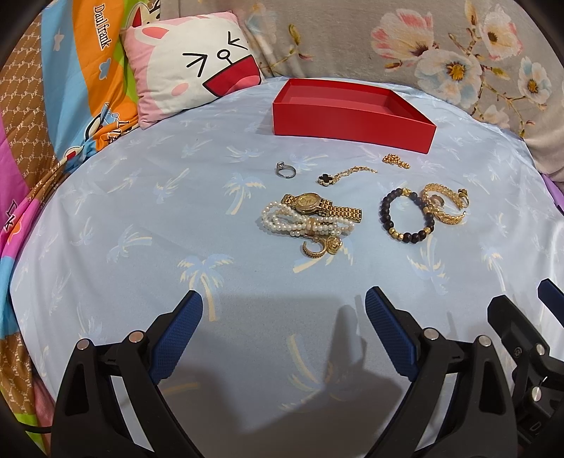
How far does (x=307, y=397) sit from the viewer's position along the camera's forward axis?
9.0cm

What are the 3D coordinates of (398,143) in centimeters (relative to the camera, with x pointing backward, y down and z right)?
(-26.6, -12.5, 16.9)

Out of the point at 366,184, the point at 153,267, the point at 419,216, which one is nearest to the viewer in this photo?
the point at 153,267

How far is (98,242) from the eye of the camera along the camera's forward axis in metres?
0.163

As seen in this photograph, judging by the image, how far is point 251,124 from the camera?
32.4cm

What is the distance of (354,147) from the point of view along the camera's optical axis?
0.266 metres

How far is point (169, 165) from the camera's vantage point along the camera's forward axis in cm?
24.9

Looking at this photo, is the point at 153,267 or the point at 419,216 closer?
the point at 153,267

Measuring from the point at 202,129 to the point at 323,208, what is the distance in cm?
27.5

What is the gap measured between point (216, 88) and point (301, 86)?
0.204 meters

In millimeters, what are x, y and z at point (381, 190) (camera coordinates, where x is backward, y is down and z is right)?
(-203, -40, 101)

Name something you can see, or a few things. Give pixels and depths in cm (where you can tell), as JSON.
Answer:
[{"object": "pale blue palm-print sheet", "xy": [141, 218], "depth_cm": 18.3}, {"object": "silver ring", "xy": [284, 170]}, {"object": "red box", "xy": [349, 125], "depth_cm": 26.3}]

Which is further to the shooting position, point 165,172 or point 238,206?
point 165,172

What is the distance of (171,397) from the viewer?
0.279 feet

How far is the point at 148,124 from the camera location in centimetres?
39.0

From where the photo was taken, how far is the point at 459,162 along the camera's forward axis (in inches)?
10.25

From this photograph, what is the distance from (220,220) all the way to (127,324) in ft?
0.375

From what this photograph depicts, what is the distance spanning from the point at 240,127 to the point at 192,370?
1.078ft
